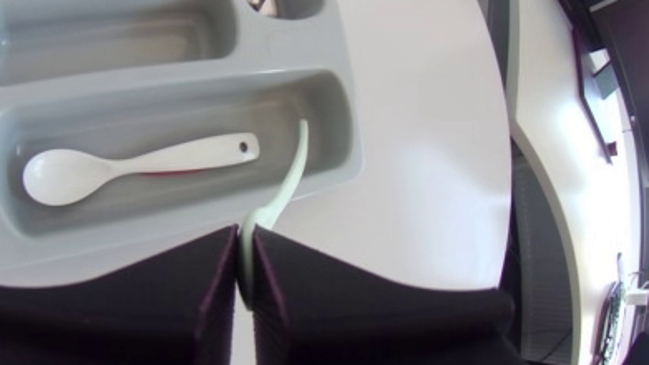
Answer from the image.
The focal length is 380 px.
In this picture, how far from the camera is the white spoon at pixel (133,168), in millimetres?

173 mm.

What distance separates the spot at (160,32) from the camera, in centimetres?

17 cm.

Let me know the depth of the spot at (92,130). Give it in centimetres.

16 cm.

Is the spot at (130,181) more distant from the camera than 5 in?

Yes.

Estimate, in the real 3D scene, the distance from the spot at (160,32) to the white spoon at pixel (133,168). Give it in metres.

0.07 m.

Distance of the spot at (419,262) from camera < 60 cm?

Yes.

